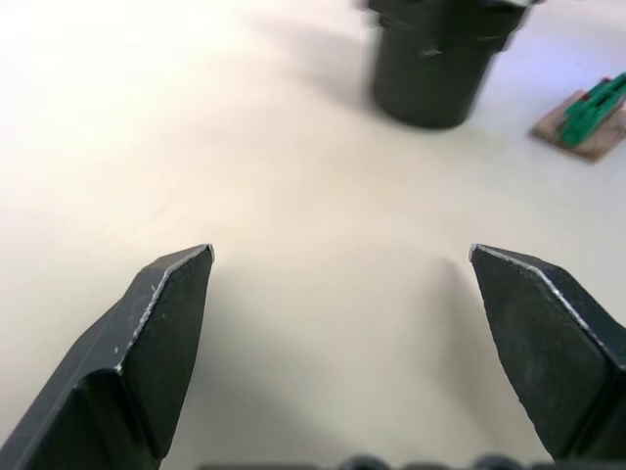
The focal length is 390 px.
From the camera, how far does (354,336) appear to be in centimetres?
9.9

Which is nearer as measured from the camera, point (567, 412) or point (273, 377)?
point (567, 412)

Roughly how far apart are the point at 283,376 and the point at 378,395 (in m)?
0.02

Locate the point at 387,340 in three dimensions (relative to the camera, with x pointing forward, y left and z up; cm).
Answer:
(9.8, -1.9, -2.7)

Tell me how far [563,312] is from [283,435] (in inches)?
2.36

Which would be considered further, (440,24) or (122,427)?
(440,24)

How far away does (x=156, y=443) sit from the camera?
0.212 ft

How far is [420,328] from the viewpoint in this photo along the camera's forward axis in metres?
0.10

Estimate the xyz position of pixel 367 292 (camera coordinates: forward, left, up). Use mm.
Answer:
(107, -15, -16)

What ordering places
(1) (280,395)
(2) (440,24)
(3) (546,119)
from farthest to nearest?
(3) (546,119) → (2) (440,24) → (1) (280,395)

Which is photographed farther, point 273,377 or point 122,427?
point 273,377

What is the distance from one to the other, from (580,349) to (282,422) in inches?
2.34

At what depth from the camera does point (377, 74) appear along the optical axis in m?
0.15

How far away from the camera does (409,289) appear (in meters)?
0.11

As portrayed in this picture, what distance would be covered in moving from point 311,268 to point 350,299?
14 millimetres

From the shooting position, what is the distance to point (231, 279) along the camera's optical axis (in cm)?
10.7

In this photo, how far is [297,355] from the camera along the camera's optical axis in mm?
94

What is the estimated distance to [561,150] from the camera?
0.15 meters

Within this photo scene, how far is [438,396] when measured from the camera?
89 mm

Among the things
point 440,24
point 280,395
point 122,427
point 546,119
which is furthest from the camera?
point 546,119

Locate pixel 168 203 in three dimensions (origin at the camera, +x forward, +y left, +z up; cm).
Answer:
(12.3, 4.7, 1.0)
